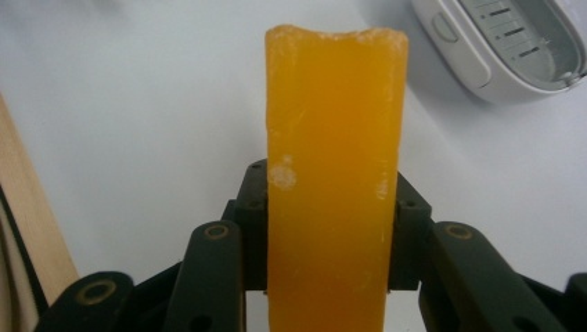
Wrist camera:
<question>Which is closest to the camera between the orange bar at (335,125) and the dish at (449,56)?</question>
<answer>orange bar</answer>
<question>In three-dimensional space, how far apart are the orange bar at (335,125) and the surface at (381,208) in m? Roughly is fine. Just the number.</question>
<answer>0.02</answer>
<question>What's the camera depth reading for the surface at (194,194) in m? Roughly is fine. Just the number.</question>
<answer>0.19</answer>
<question>Now determine: the surface at (254,181) or the surface at (72,266), which is farther from the camera?</question>
<answer>surface at (72,266)</answer>
<question>Straight-line distance, the surface at (78,137) to the dish at (449,56) in m? Roughly is fine. Just the number.</question>
<answer>0.24</answer>
<question>Out of the surface at (381,208) and the surface at (521,231), which one is the farther away?</question>
<answer>surface at (521,231)</answer>
<question>Checking: how far is the surface at (78,137) from my camera right now in m? Roughly is fine. Just the number.</question>
<answer>0.19</answer>
<question>I need the actual distance from the surface at (320,101) to the surface at (521,231), not the on-screen one. Use m. Roughly is fine. Just the number.</question>
<answer>0.21</answer>
